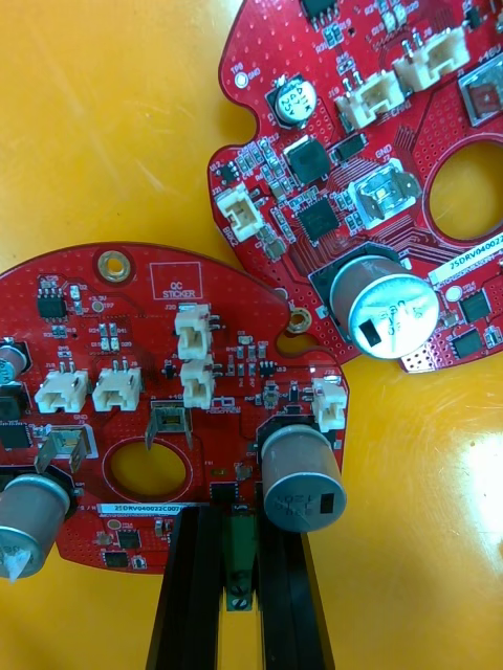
Question: If I'm looking through this camera, how far away is the point at (405, 226)?
Answer: Approx. 80 millimetres

Question: What's the straight distance from the circuit board located at (126, 345) over to the point at (161, 303)?
Answer: Approx. 12 millimetres

Question: I need the actual distance from the point at (121, 492) to the point at (405, 226), not the on-screen one.
Answer: Approx. 87 millimetres

Question: Determine whether the circuit board located at (126, 345) is located at a distance greater than 48 millimetres from the camera.
Answer: Yes

Question: What's the z-distance of the point at (152, 183) from the camera?
Answer: Approx. 85 millimetres

Question: Determine whether the point at (50, 633) is positioned farther from the camera than the point at (121, 492).
Answer: Yes

Question: is the point at (199, 139) further away than 60 millimetres from cam
Answer: Yes

